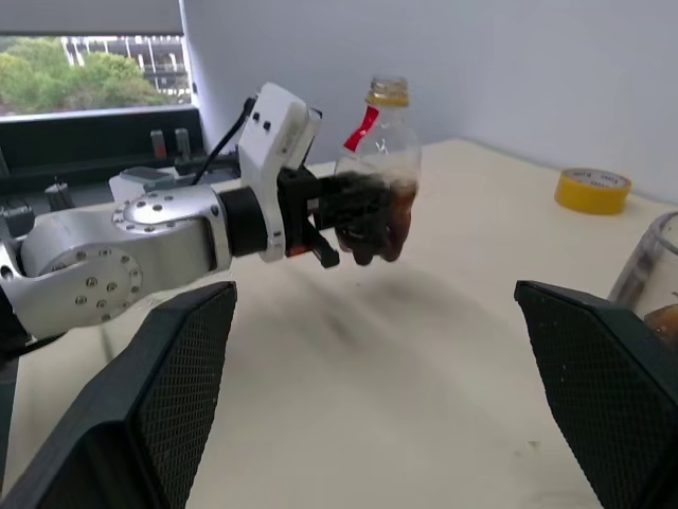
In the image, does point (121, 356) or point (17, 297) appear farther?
point (17, 297)

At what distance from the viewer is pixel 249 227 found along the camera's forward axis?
29.5 cm

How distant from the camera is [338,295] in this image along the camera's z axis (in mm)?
418

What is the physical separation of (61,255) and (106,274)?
0.025 meters

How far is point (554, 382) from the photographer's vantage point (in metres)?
0.087

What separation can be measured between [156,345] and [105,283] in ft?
0.686

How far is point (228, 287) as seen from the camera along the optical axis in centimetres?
9.9

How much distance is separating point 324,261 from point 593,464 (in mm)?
256

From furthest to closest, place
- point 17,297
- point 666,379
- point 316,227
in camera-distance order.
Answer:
point 316,227 → point 17,297 → point 666,379

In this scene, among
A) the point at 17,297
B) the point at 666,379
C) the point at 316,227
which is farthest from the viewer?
the point at 316,227

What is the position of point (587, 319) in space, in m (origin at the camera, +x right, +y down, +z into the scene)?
(0.046, 0.012, 0.075)

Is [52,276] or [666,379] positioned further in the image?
[52,276]

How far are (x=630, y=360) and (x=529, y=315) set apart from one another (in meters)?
0.034

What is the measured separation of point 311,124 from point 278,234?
0.263 ft

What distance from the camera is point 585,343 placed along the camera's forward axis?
0.076 m

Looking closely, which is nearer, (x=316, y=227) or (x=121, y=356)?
(x=121, y=356)

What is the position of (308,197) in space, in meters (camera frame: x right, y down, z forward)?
(-0.017, -0.040, 0.308)

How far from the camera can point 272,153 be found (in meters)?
0.276

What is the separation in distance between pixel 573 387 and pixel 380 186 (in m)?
0.261

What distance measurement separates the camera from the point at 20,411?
300 mm

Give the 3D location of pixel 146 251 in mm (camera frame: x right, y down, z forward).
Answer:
(-115, 0, 259)

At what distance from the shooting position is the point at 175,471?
0.067 meters

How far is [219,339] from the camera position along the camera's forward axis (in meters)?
0.091
